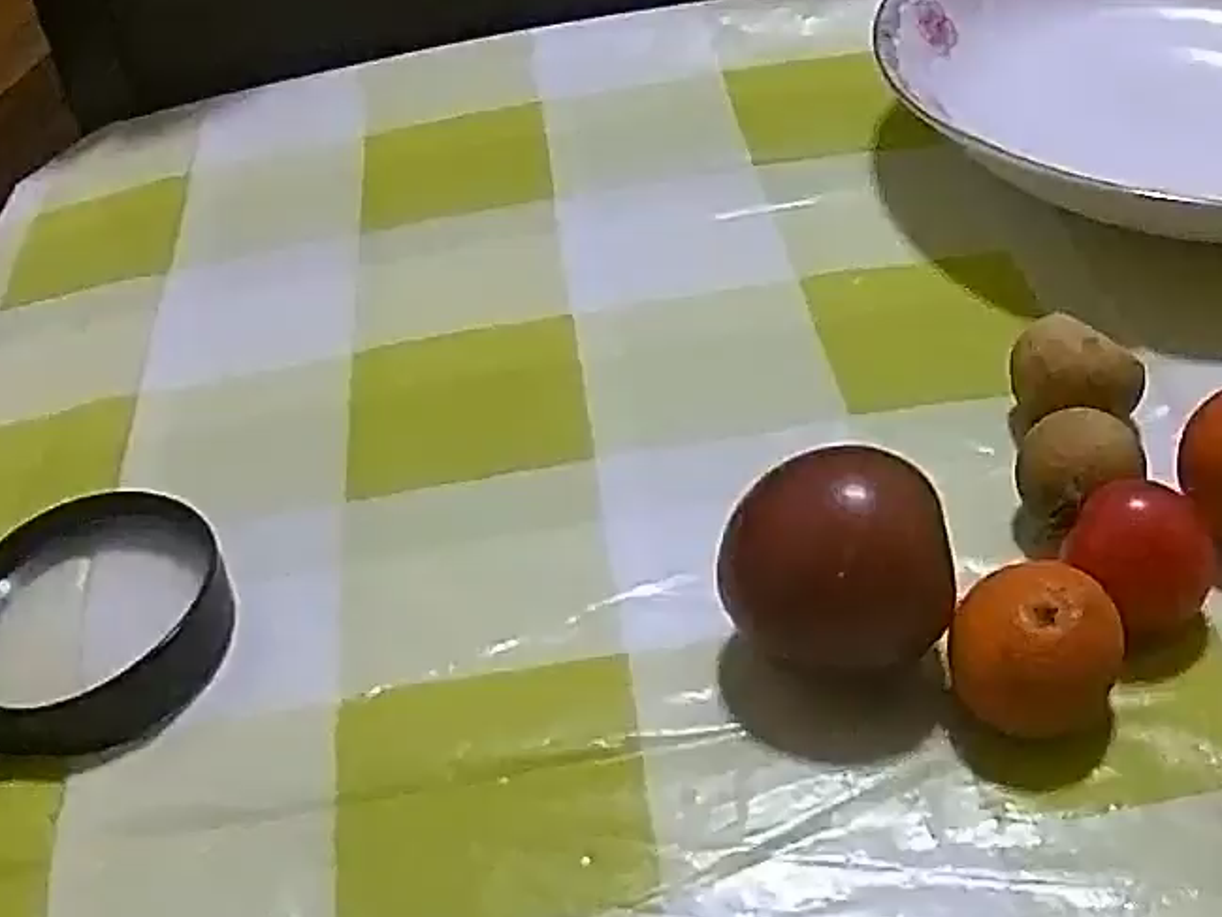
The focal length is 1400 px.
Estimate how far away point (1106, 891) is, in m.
0.22
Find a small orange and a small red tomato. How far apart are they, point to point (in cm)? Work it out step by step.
Small orange: pixel (1030, 644), depth ≈ 23.2 cm
Small red tomato: pixel (1136, 533), depth ≈ 24.6 cm
Gap in the image plane ≈ 3.1 cm
Depth gap = 24.6 - 23.2 = 1.4 cm
Total distance = √(gap in the image plane² + depth gap²) = √(3.1² + 1.4²) = 3.4 cm
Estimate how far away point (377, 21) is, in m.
0.43
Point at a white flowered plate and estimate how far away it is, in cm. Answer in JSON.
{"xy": [1157, 74], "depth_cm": 38.2}
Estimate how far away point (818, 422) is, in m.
0.30
